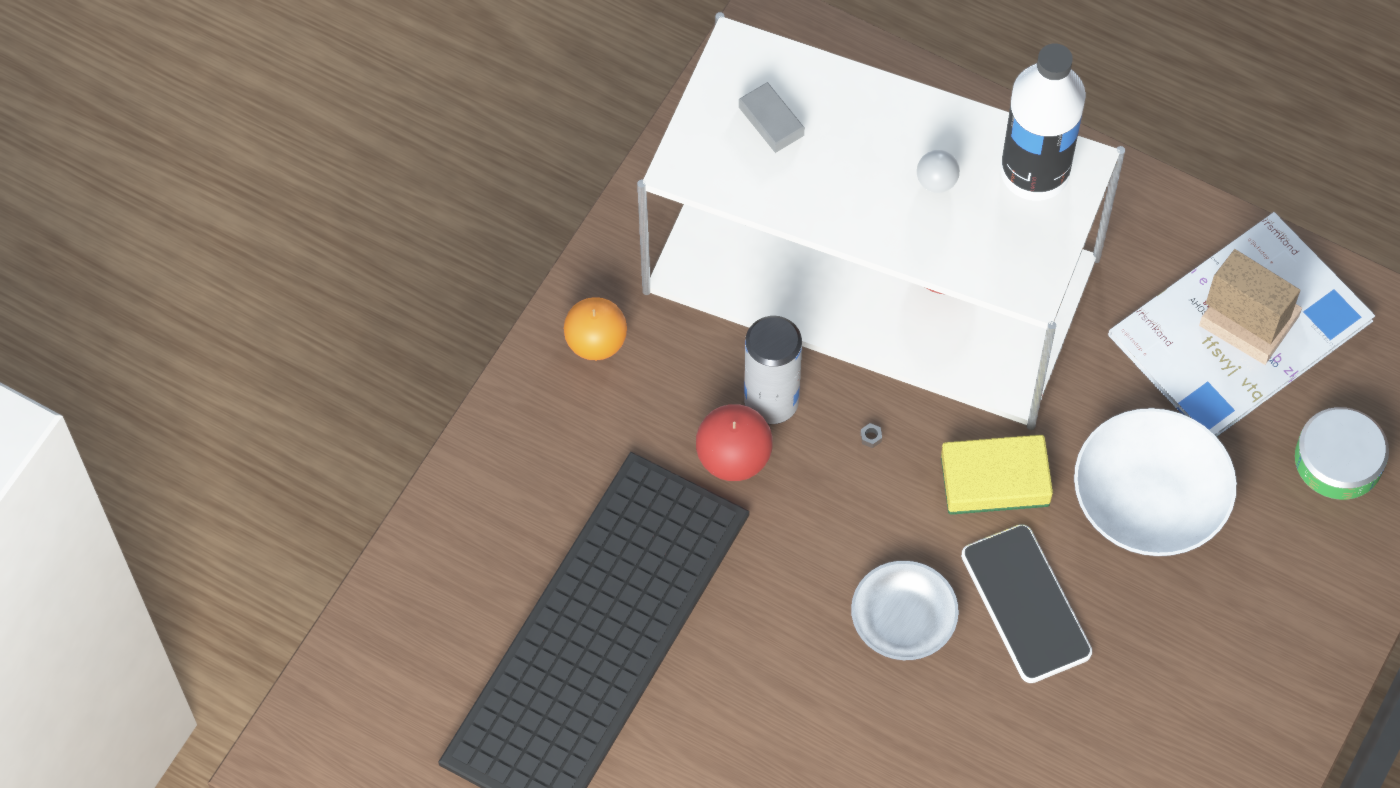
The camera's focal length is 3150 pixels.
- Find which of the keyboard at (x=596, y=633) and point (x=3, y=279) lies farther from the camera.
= point (x=3, y=279)
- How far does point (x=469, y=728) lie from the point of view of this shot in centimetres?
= 289
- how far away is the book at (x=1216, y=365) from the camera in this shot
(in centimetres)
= 305
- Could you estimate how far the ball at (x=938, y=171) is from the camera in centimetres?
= 288
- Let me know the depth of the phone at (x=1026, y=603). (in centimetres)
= 295
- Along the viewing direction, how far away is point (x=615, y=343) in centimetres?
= 304
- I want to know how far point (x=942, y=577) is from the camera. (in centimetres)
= 294
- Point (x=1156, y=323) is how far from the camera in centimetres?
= 307
